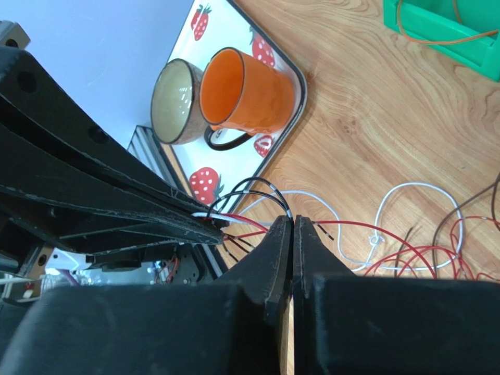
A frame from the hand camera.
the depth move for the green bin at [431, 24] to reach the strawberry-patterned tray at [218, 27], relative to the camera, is farther
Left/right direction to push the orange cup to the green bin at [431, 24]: right.
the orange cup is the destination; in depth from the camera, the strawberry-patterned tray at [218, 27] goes closer
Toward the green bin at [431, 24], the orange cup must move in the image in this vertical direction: up.
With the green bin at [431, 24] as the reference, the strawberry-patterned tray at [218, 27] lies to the left in the picture.
